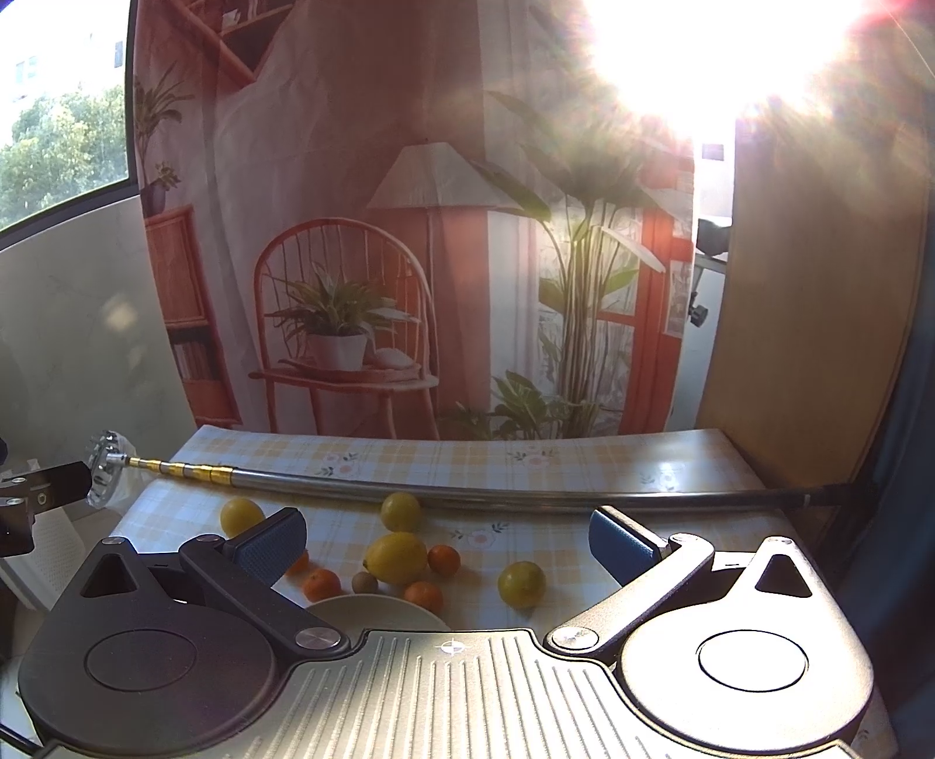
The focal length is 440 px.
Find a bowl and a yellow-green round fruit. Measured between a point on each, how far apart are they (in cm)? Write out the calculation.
Bowl: at (358, 612), depth ≈ 38.5 cm
Yellow-green round fruit: at (394, 560), depth ≈ 41.2 cm
Gap in the image plane ≈ 5.9 cm
Depth gap = 41.2 - 38.5 = 2.7 cm
Straight-line distance = sqrt(gap in the image plane^2 + depth gap^2) = sqrt(5.9^2 + 2.7^2) = 6.5 cm
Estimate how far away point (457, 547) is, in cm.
47.9
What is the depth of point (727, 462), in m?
0.566
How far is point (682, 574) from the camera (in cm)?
7.2
